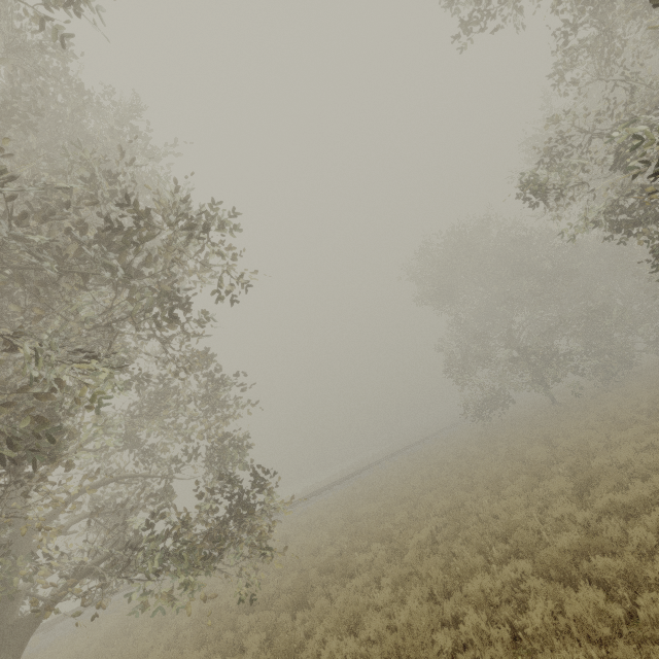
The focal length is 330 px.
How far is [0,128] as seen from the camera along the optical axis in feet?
20.8

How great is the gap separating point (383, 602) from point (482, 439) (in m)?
19.0

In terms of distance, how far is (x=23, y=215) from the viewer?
13.8 feet

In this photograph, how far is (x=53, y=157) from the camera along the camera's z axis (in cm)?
838

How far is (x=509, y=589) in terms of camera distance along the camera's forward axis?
6.32 meters

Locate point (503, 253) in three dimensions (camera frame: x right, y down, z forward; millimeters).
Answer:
(13419, -5853, 25484)

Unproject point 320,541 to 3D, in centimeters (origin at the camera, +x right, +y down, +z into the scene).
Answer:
(-38, 927, 1444)

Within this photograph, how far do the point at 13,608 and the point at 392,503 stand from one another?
12533mm

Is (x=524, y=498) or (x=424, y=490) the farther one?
(x=424, y=490)

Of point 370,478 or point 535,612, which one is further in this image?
point 370,478

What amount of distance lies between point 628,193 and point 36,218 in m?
11.1

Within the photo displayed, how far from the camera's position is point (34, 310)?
514cm

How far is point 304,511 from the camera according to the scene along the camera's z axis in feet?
77.8

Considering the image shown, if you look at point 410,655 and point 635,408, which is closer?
point 410,655

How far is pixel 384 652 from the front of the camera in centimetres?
575

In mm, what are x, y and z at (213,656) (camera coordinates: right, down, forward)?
(-2862, 8077, 8141)

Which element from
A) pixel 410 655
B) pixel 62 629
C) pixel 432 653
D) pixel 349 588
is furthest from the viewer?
pixel 62 629

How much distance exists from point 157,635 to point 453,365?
76.6ft

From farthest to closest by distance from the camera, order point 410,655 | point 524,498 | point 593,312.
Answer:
point 593,312 → point 524,498 → point 410,655

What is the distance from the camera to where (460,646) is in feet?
17.9

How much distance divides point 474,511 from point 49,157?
16.4 metres

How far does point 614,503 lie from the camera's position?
752cm
